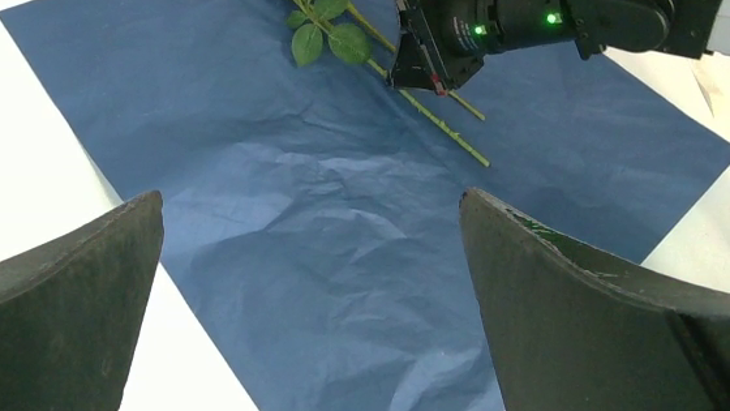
[request] How far is the blue paper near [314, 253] from the end effector fingertips? A rough figure will do.
[reply] 0.28 m.
